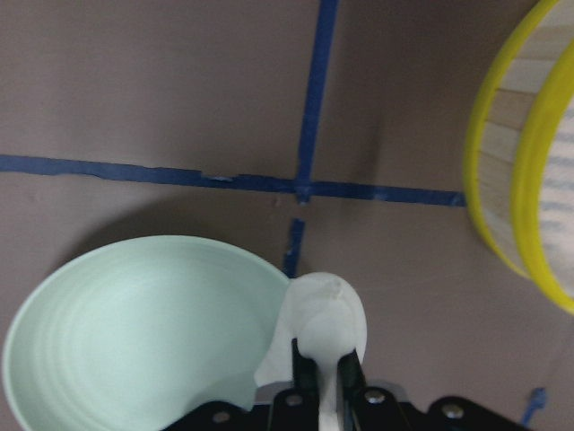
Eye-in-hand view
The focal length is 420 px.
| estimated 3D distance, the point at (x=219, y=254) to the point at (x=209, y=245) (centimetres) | 1.5 |
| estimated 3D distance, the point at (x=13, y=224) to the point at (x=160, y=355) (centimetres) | 12.5 |
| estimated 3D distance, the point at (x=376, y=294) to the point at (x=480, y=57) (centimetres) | 16.6 |
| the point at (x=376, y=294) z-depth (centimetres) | 29.9 |
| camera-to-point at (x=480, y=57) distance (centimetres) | 24.6 |
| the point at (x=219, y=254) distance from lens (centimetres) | 25.3 |
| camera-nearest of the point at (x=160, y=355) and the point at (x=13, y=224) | point at (x=13, y=224) |
